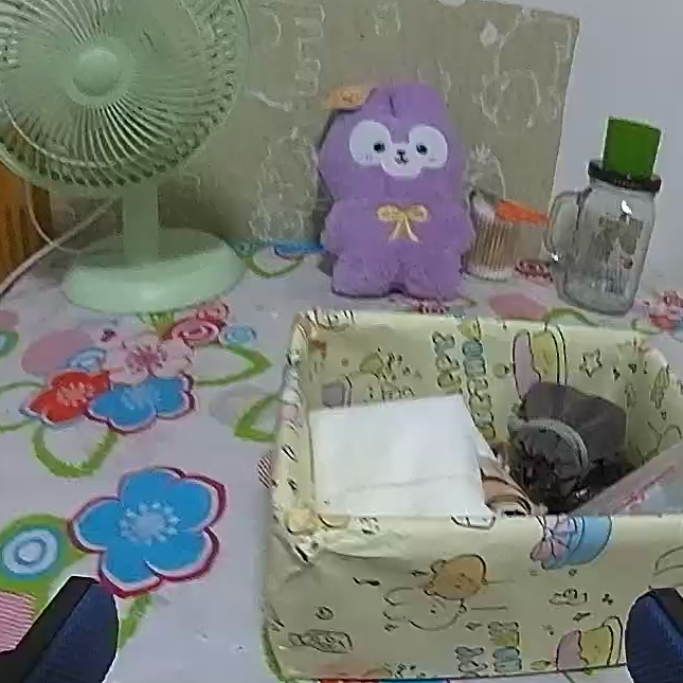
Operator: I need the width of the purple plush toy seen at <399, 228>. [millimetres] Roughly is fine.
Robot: roughly 120 millimeters
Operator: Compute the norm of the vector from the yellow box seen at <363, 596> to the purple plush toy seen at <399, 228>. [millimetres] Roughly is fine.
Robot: roughly 405 millimeters
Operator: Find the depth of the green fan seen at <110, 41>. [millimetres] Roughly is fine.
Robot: Approximately 368 millimeters.
